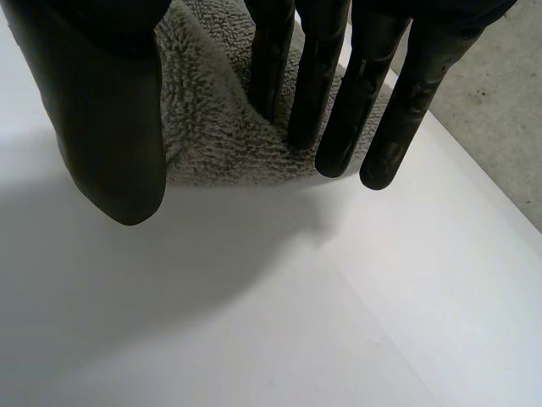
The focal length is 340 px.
In this photo, of the point at [466, 393] and the point at [268, 13], the one closer to the camera is the point at [268, 13].
Looking through the camera, the point at [491, 252] is about 13 inches away.
The point at [364, 255] lies at a distance from the point at [403, 238] of about 2 inches.
The point at [271, 265] lies at roughly 5 inches from the camera.
distance from the point at [271, 265] to the point at [268, 13] is roughly 4 inches
Relative to the camera, the point at [320, 365] sits at a depth of 5 inches.
The real-world distance between the point at [466, 393] and the point at [491, 252] is approximately 8 inches.
From the viewpoint of this photo, the point at [403, 238] is 9 inches away.
